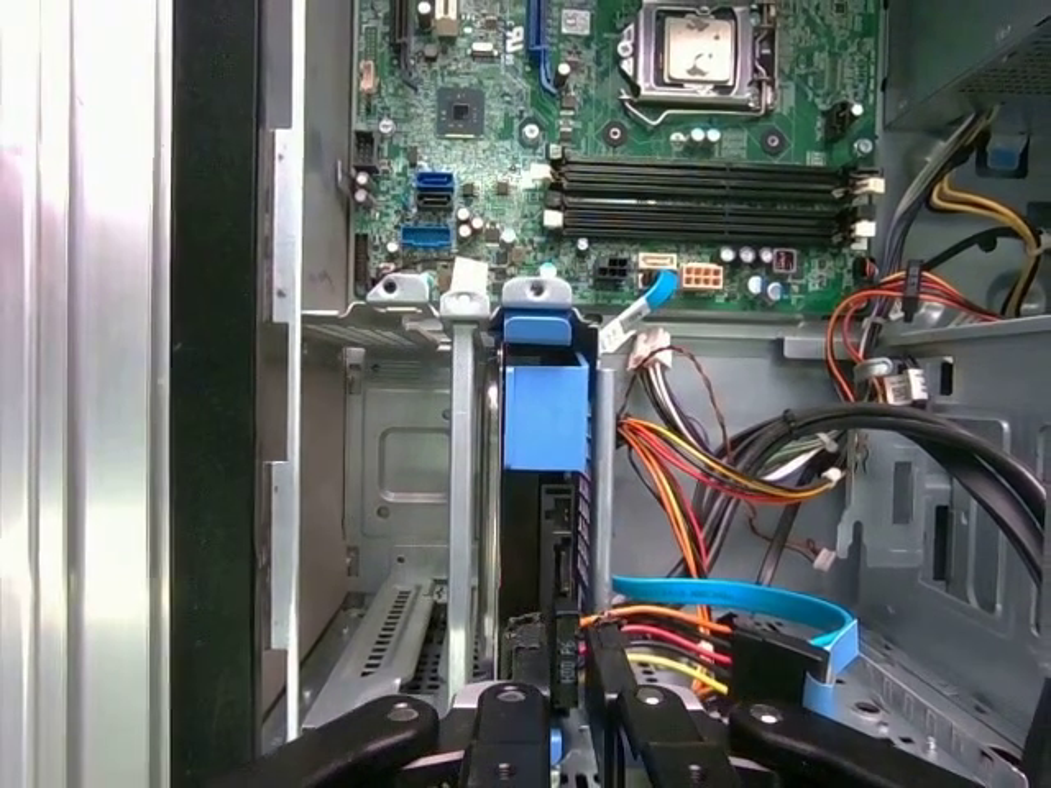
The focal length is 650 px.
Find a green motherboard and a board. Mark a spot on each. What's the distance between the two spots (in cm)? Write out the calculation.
Green motherboard: at (480, 94), depth ≈ 30.4 cm
Board: at (826, 36), depth ≈ 31.1 cm
Gap in the image plane ≈ 17.0 cm
Depth gap = 31.1 - 30.4 = 0.7 cm
Total distance = sqrt(gap in the image plane^2 + depth gap^2) = sqrt(17.0^2 + 0.7^2) = 17.0 cm
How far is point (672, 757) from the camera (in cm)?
9.1
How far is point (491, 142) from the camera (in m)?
0.31
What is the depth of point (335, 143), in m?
0.28
